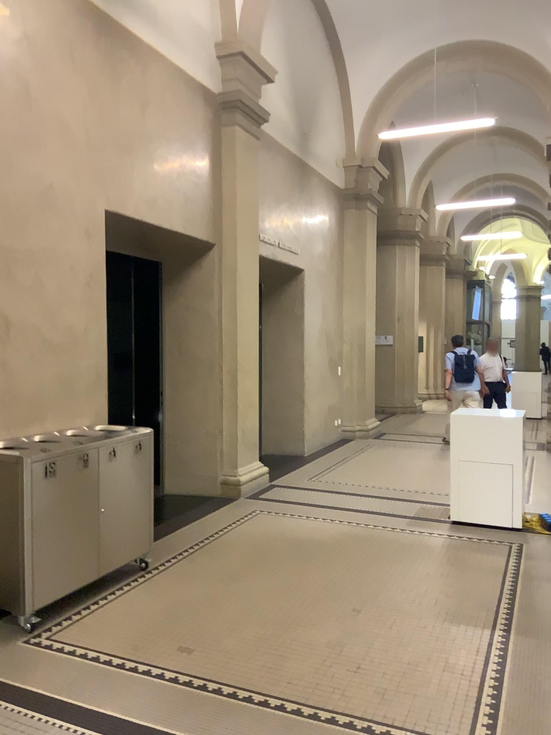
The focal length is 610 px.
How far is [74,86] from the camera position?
14.8 ft

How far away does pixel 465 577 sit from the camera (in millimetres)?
4152

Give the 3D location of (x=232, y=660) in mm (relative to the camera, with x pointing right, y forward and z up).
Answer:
(-213, 3100, -1528)

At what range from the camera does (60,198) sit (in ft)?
14.3

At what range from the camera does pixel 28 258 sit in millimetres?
4086

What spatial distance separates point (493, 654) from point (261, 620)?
127cm

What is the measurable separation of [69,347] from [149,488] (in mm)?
1180

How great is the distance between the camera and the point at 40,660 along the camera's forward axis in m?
3.14

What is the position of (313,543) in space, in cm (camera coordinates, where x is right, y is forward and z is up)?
(31, 492, -148)

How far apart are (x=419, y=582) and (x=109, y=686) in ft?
6.94

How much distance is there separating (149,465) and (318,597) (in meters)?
1.50

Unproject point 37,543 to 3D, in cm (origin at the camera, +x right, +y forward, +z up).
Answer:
(-135, 348, -105)

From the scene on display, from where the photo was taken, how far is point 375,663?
3.06 meters

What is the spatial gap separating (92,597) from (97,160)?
3.17m

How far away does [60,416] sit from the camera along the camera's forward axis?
437cm

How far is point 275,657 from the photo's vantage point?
10.2 feet

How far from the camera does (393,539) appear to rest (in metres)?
4.98
